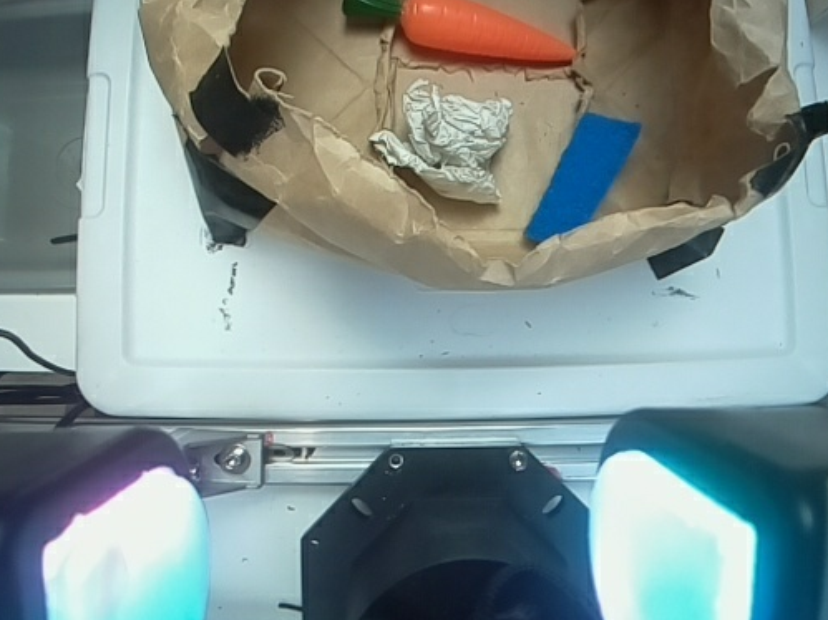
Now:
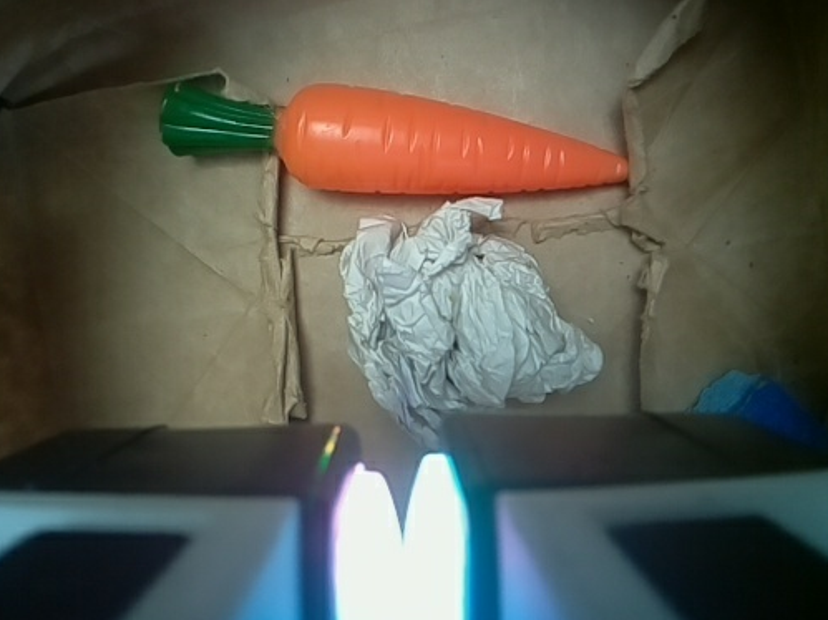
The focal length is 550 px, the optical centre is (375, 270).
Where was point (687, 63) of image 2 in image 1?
[609, 0]
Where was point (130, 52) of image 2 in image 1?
out of view
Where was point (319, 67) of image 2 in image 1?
out of view
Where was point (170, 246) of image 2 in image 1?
[323, 50]
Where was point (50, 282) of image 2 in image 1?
[241, 61]
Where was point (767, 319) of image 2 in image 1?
[642, 132]
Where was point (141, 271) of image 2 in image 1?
[302, 62]
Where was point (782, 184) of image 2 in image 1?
[652, 67]
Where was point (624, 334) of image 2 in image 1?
[568, 133]
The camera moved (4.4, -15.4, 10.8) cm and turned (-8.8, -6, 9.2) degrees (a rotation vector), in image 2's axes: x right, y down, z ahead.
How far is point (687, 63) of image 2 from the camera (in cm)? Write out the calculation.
In image 1: (609, 0)
Lens distortion: too large to triangulate
Estimated depth ≈ 14.1 cm
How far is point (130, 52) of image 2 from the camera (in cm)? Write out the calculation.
In image 1: out of view, so can't triangulate
Estimated depth ≈ 16.5 cm
